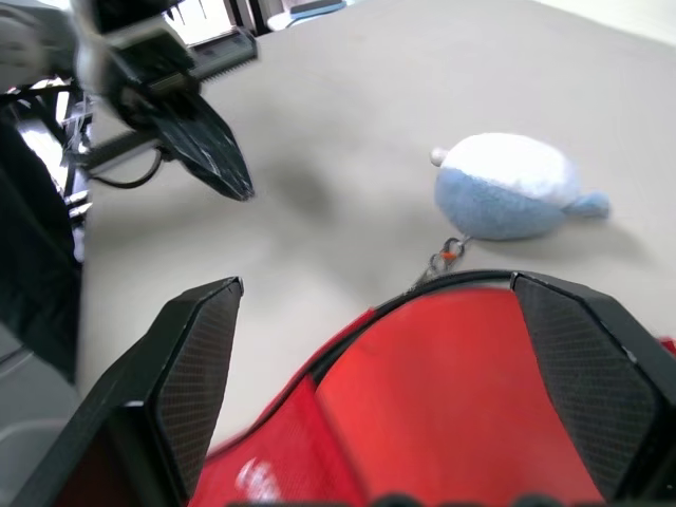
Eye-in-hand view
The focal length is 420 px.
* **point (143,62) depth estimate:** 7.7 in
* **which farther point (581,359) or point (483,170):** point (483,170)
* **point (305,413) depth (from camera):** 8.1 in
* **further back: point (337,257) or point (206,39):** point (337,257)
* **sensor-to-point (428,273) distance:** 10.4 in
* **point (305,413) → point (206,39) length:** 8.5 in
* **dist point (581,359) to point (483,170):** 7.9 in
